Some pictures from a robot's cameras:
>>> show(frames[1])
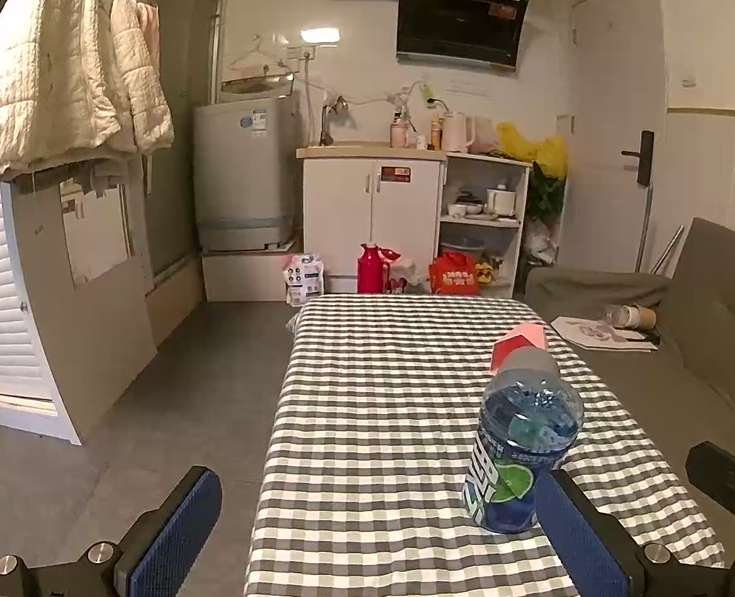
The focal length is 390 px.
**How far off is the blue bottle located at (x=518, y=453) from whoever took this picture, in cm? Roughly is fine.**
21

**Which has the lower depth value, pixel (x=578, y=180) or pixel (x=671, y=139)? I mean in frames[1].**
pixel (x=671, y=139)

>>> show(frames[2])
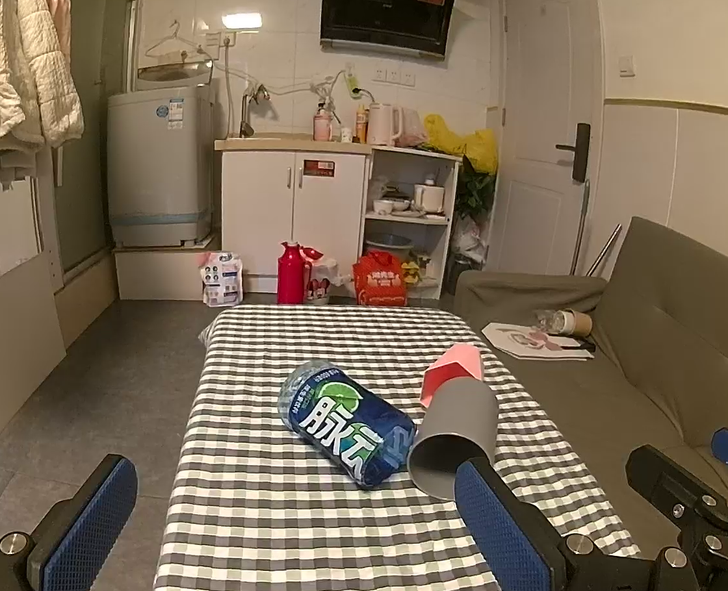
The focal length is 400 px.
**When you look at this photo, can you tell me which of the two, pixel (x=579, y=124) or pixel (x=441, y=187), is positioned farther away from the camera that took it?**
pixel (x=441, y=187)

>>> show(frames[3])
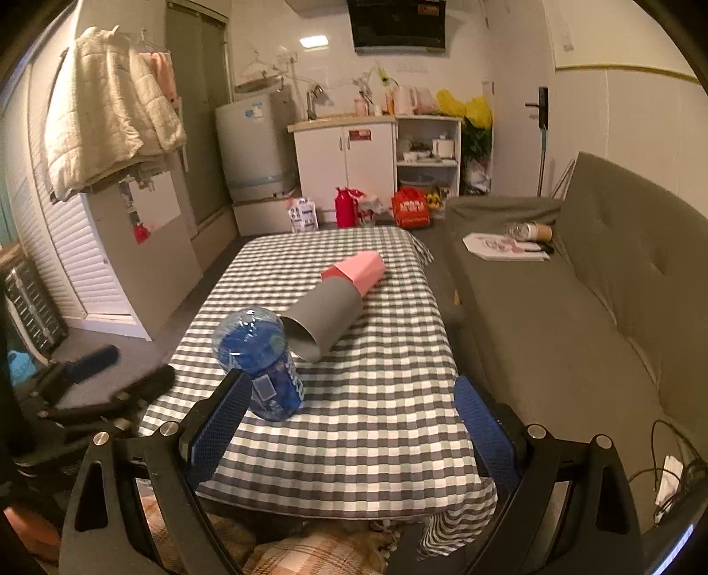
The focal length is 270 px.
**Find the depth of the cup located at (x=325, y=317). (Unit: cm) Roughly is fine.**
31

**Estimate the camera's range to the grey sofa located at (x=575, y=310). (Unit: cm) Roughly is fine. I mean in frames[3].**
63

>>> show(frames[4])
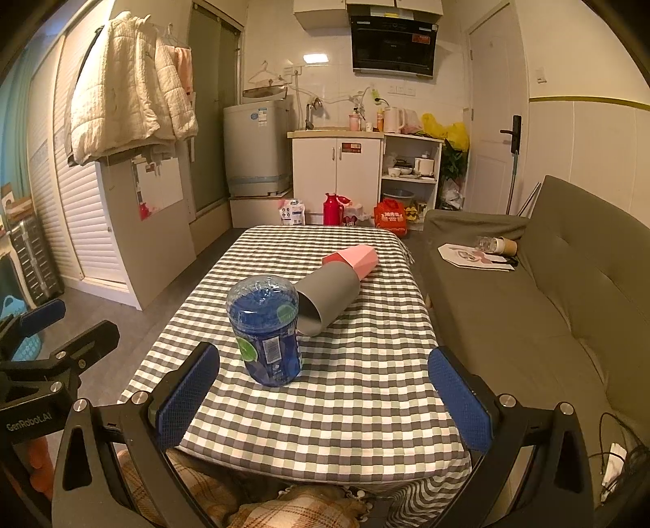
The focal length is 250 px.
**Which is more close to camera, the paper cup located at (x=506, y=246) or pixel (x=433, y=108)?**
paper cup located at (x=506, y=246)

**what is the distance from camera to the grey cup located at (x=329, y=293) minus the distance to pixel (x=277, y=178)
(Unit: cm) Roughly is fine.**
-154

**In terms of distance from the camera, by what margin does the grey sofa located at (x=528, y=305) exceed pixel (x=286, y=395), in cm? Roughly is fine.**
42

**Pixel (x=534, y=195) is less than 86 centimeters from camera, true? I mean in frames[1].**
no

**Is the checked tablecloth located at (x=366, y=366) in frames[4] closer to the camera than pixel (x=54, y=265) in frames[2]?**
yes

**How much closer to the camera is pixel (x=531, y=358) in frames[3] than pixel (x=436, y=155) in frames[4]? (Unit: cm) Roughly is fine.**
125

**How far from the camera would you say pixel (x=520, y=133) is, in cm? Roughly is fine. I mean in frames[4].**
97

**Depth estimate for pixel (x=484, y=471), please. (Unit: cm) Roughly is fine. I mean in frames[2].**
10

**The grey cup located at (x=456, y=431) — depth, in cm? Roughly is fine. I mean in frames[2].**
28

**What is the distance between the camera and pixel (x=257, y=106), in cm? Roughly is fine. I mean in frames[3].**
143

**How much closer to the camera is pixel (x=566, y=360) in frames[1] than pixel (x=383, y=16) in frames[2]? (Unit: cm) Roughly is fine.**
141

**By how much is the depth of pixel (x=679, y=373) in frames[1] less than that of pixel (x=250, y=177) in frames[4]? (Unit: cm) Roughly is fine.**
104

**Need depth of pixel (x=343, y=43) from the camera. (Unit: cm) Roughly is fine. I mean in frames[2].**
201

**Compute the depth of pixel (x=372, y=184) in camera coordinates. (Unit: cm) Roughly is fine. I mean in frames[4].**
187

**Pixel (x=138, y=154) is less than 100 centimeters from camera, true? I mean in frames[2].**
no

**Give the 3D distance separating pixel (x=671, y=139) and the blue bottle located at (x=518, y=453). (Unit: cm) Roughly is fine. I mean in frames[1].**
162

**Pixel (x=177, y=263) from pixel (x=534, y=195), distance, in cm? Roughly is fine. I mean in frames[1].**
196

